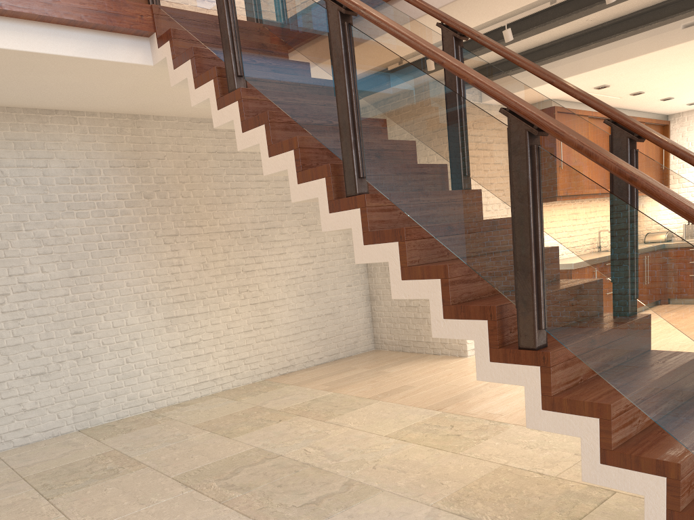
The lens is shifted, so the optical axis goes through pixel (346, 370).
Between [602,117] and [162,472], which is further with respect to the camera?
[602,117]

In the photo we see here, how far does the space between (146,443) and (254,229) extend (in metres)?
2.85

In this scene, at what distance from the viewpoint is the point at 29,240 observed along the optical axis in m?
5.15

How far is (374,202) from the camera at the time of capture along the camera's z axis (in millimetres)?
3061

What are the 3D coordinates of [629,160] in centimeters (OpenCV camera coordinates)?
(139, -103, 290)

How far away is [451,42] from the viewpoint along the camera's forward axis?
3475 mm

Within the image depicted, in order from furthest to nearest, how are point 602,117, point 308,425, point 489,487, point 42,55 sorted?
1. point 602,117
2. point 308,425
3. point 42,55
4. point 489,487

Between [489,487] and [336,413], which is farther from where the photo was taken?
[336,413]

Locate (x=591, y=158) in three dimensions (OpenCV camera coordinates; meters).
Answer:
(0.88, -0.77, 2.13)

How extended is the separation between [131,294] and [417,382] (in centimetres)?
296

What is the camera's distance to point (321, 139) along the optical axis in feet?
10.6

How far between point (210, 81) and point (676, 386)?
3.30m

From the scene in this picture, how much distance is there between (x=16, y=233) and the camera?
5.08 m

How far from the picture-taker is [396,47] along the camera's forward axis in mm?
3822

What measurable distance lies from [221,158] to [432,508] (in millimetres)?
4663

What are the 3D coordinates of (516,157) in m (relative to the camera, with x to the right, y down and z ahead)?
(0.68, -0.85, 2.36)

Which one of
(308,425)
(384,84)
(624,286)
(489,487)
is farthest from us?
(308,425)

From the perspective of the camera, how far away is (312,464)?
13.3ft

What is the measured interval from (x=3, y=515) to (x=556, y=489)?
3.38 metres

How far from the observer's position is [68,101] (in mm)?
4998

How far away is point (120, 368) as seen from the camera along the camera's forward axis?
5.77 metres

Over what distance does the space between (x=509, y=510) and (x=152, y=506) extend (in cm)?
211

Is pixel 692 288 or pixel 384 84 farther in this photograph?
pixel 384 84
